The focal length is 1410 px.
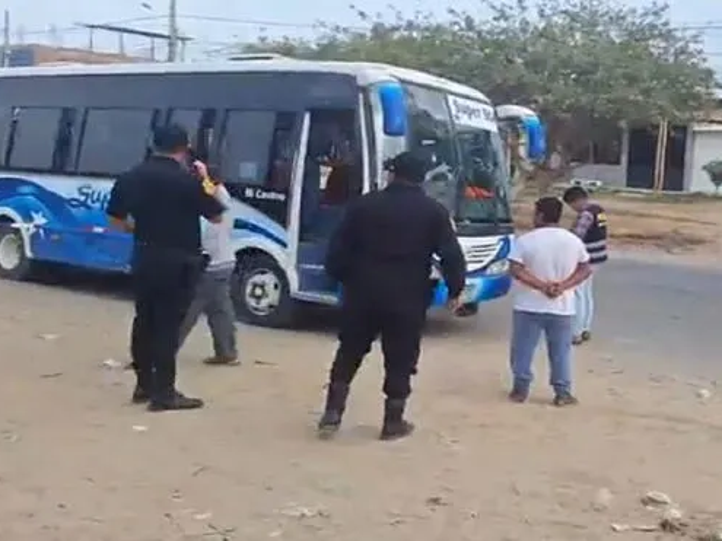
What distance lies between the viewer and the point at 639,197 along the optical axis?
44991mm

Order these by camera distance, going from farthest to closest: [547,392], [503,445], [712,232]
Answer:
[712,232] > [547,392] > [503,445]

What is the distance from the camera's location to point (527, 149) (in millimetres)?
15315

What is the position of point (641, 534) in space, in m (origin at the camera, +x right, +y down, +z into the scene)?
(1.22, 1.15, 6.12)

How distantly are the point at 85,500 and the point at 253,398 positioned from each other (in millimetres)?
2841

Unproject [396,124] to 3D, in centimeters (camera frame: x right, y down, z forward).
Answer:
(31, -127, 1228)

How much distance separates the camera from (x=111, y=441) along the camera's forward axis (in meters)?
7.73

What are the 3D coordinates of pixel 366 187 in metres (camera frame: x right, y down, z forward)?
(0.05, -0.74, 12.61)

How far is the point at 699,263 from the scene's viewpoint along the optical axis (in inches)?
1002

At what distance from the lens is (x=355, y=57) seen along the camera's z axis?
137 feet

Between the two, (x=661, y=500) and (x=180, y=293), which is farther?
(x=180, y=293)

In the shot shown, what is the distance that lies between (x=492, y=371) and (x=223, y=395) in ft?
8.41

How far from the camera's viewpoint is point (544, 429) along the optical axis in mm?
8433

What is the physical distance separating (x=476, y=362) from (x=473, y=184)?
7.77 feet

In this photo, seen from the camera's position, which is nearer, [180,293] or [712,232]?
[180,293]

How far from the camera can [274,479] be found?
22.8ft

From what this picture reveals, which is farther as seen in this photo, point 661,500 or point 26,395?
point 26,395

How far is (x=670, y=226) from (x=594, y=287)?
539 inches

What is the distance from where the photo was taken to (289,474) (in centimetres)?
704

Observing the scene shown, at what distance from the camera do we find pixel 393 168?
7.74 m

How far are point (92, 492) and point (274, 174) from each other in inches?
281

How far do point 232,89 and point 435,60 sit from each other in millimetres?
24874

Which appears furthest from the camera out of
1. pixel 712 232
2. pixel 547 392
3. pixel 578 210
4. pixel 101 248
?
pixel 712 232
